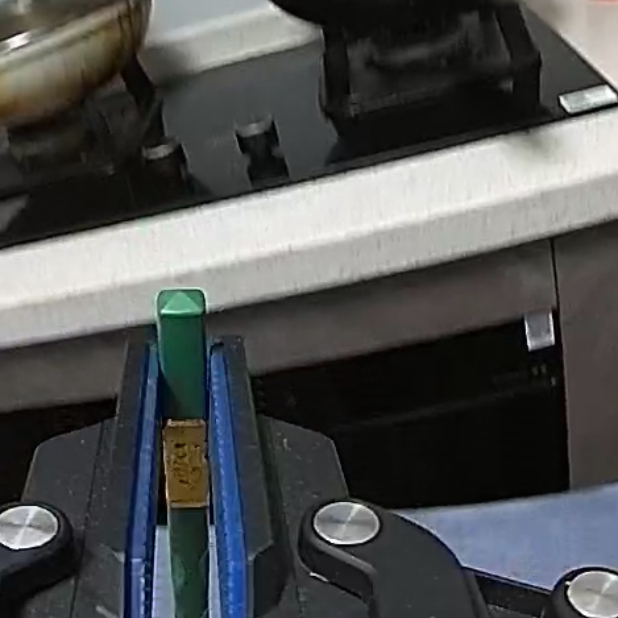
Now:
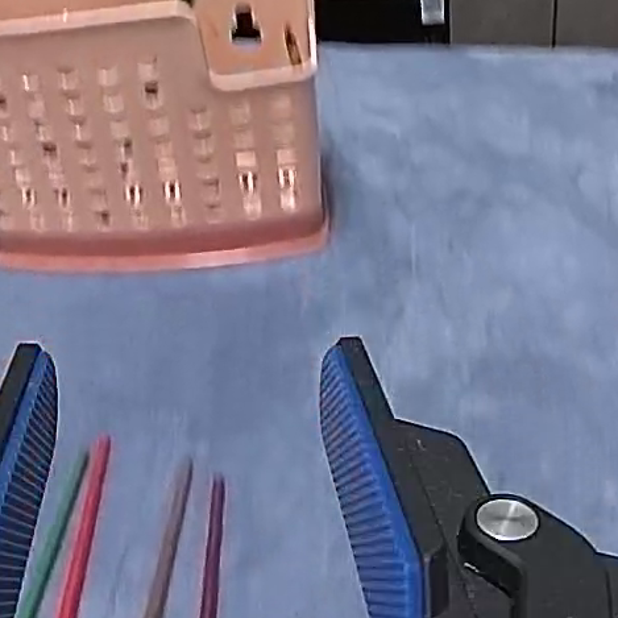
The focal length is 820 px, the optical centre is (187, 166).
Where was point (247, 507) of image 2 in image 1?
out of view
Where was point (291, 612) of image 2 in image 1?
out of view
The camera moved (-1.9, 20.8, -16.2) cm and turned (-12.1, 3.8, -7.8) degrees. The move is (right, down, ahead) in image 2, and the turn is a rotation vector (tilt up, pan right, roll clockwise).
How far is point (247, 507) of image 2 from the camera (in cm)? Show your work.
Same point in image 1: out of view, so can't triangulate
Estimated depth ≈ 30.1 cm
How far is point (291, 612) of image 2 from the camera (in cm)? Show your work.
Same point in image 1: out of view, so can't triangulate
Estimated depth ≈ 26.1 cm
